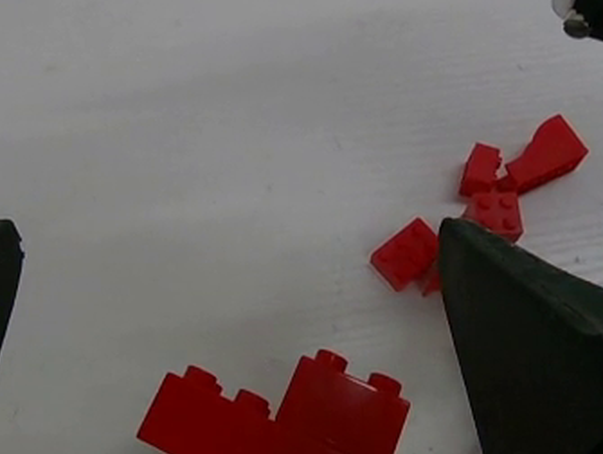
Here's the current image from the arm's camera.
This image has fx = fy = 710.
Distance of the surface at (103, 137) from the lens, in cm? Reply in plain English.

From where the picture was taken, the surface at (103, 137) is about 29.1 centimetres away.

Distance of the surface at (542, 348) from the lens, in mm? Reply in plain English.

The distance from the camera to the surface at (542, 348) is 101 millimetres.

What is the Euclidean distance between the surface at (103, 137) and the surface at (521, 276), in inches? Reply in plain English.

The direct distance between the surface at (103, 137) and the surface at (521, 276) works out to 8.6 inches.

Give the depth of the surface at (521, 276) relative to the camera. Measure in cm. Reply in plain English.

Relative to the camera, the surface at (521, 276) sits at a depth of 11.0 centimetres.

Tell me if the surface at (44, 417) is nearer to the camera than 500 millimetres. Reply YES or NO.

YES

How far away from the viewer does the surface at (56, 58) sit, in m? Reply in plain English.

The depth of the surface at (56, 58) is 0.306 metres.

